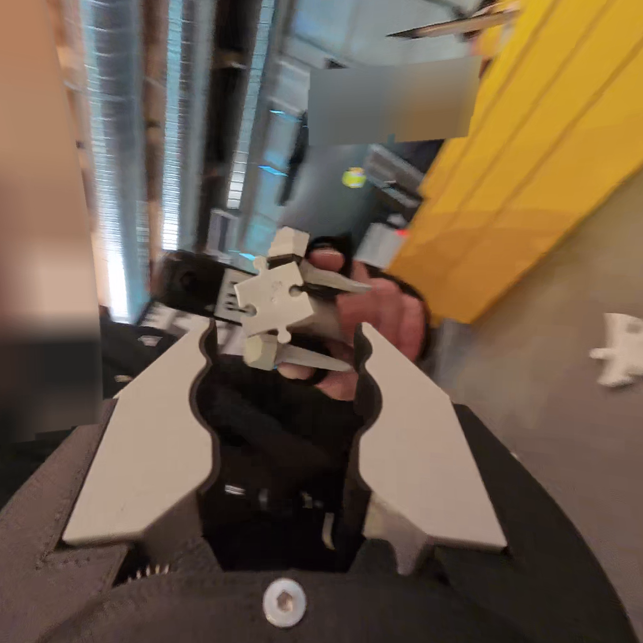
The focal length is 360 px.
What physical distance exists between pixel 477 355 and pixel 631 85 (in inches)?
7.33

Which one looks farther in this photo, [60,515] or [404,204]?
[404,204]

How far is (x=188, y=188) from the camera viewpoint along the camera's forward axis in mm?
3678

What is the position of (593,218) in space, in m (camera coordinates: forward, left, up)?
(0.274, -0.181, 0.066)

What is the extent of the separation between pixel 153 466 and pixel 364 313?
17.6 cm

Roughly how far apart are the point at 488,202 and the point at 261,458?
282mm

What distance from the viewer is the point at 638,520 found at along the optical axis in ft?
0.416

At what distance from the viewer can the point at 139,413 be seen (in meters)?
0.080

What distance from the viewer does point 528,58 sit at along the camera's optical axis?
22.8cm

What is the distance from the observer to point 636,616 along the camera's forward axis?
0.110m

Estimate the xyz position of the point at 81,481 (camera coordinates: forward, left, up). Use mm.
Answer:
(62, 48, -32)

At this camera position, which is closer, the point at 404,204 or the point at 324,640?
the point at 324,640

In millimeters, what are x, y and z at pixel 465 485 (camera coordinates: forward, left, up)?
(71, -28, -33)

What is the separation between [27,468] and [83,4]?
2.905 m

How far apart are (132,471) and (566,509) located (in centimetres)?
17.2

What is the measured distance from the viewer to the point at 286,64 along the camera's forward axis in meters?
4.429

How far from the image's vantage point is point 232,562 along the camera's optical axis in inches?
9.69

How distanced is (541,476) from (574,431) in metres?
0.026

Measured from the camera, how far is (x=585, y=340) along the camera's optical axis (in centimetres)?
20.6

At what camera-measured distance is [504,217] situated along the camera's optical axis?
29.3 centimetres
